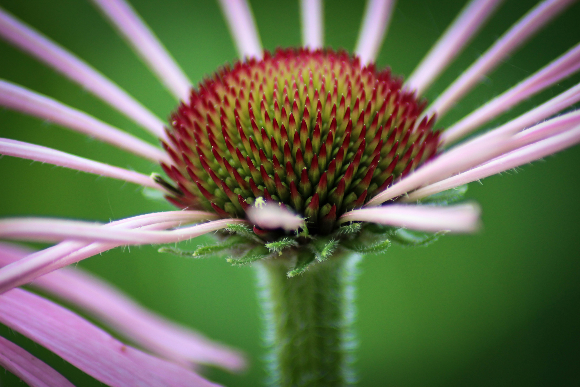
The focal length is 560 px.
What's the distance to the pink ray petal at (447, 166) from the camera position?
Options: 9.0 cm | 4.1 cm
4.1 cm
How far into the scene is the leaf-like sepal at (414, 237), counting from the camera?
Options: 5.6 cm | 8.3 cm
5.6 cm
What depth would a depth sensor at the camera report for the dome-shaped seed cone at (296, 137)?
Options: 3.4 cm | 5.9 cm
5.9 cm
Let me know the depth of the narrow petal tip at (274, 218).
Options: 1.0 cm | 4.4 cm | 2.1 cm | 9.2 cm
4.4 cm
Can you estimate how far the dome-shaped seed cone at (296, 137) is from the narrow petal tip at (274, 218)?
1.7 cm
